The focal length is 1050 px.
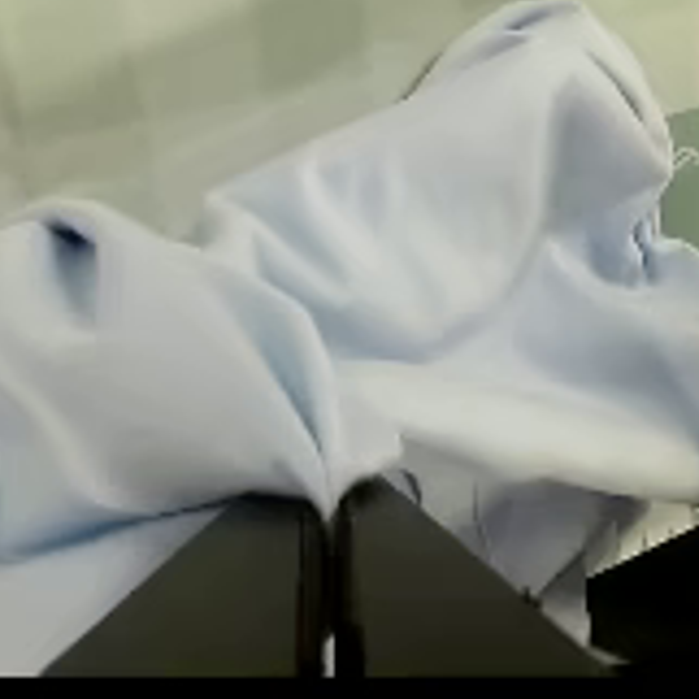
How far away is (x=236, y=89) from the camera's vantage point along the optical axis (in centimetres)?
30.3

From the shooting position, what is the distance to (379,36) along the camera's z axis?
32.8cm

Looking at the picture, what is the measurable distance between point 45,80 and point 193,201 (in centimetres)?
5.4

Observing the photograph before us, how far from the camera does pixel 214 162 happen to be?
30.4cm

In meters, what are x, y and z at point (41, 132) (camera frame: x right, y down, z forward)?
(-0.081, -0.057, 0.274)

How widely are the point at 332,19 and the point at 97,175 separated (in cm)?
8.9

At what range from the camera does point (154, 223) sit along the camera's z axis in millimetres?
297

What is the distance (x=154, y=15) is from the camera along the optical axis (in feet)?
0.935

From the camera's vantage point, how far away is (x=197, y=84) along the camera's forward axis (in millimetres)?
296

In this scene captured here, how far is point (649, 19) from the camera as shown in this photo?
39.4 cm

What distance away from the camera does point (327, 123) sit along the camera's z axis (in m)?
0.324

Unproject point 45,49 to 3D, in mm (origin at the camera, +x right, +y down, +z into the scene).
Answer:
(-79, -78, 271)

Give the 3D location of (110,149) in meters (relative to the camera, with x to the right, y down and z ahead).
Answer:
(-0.066, -0.055, 0.285)

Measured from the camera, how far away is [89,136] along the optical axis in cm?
28.1

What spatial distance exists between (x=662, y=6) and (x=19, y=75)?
24.9 cm

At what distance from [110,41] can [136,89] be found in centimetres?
1.4

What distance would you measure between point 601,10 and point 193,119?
6.67 inches
